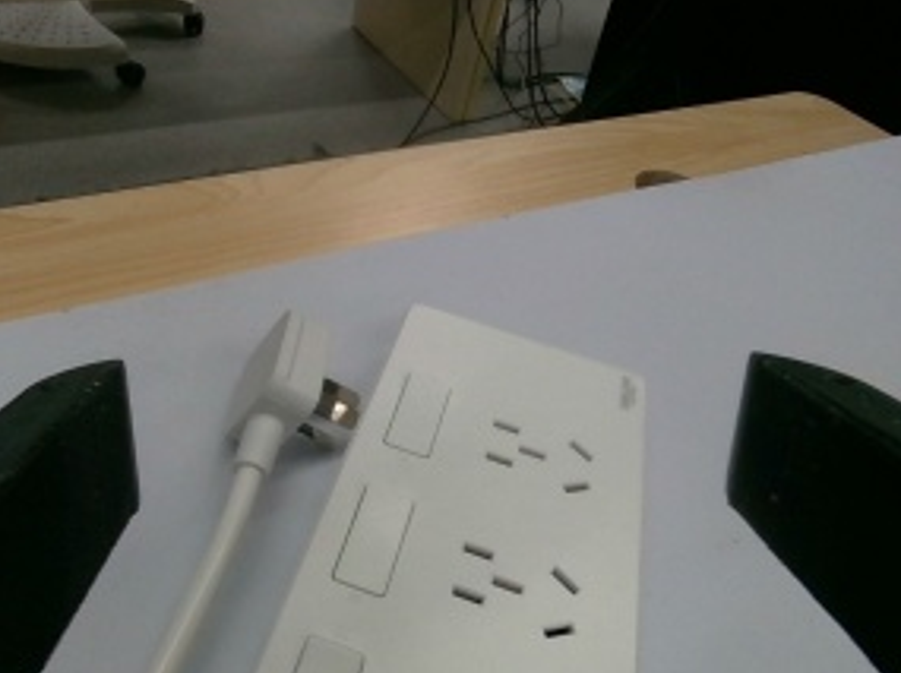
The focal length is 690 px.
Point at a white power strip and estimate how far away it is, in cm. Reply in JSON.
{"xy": [456, 624], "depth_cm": 16.4}
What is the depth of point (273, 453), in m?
0.195
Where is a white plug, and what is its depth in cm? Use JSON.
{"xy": [289, 399], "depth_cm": 19.7}
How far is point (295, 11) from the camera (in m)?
2.012
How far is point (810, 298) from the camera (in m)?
0.319
